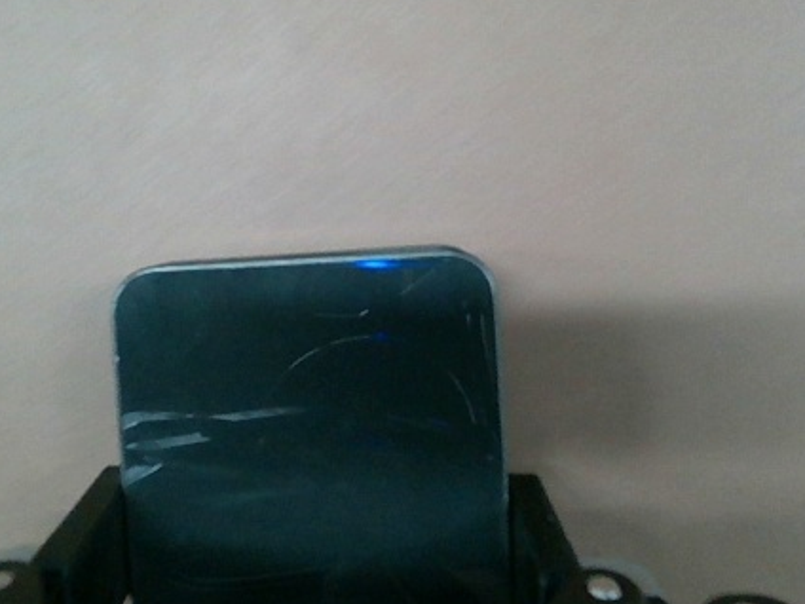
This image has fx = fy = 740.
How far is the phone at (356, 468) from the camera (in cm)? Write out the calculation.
Actual size ≈ 7.3 cm
Opposite edges: (124, 483), (501, 460)
Apparent size = sqrt((501 - 124)^2 + (483 - 460)^2) = 378 px
Distance = focal length * actual size / apparent size = 740 * 7.3 / 378 = 14.3 cm
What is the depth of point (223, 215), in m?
0.16
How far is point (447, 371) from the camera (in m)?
0.14
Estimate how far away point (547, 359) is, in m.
0.16
